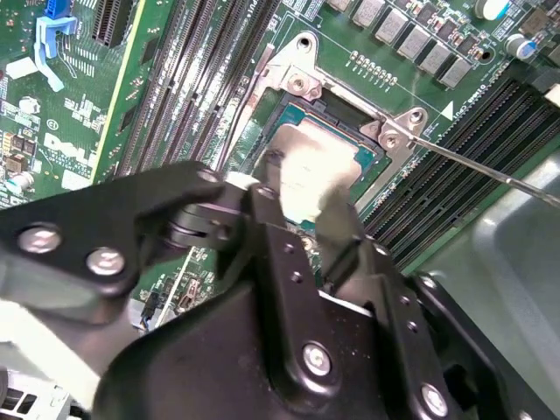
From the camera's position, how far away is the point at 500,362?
0.298 feet

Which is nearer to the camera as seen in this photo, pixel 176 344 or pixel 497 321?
pixel 176 344

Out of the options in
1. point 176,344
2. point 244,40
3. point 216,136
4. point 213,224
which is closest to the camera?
point 176,344

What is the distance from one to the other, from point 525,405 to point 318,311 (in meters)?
0.06

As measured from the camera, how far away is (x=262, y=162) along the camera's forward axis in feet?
0.48

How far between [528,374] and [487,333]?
0.071 ft

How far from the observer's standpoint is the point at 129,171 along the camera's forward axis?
0.17 m

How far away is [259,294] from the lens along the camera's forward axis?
0.265 ft

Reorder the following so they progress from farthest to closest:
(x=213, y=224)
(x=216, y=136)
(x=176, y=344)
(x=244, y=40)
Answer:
(x=216, y=136) > (x=244, y=40) > (x=213, y=224) > (x=176, y=344)

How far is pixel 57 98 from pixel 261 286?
13.4 centimetres

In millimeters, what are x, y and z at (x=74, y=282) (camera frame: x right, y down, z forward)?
(-36, 13, 61)

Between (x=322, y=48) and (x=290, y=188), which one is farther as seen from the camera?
(x=290, y=188)

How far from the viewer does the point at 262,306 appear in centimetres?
7.7

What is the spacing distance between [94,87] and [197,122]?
4.6 centimetres

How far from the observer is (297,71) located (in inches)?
5.30

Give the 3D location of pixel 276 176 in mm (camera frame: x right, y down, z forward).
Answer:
(-1, -12, 135)

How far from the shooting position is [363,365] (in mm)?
77

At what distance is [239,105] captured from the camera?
147mm

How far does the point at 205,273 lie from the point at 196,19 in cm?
13.9

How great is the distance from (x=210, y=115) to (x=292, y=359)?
0.12 meters

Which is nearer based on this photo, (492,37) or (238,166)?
(492,37)

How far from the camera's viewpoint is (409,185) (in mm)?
163

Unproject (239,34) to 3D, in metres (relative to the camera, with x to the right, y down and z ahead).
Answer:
(-0.015, -0.065, 0.131)
